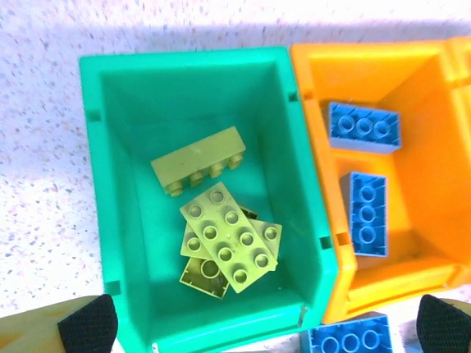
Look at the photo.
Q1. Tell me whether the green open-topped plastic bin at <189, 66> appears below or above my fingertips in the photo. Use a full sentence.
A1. In the photo, the green open-topped plastic bin at <189, 66> is above the fingertips.

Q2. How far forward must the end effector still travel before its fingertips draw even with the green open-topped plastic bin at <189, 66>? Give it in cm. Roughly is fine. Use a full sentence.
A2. Along where the gripper points, the separation between its tips and the green open-topped plastic bin at <189, 66> is 13 cm.

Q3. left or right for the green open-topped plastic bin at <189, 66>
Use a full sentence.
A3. Compared with the jaws, the green open-topped plastic bin at <189, 66> is off to the left.

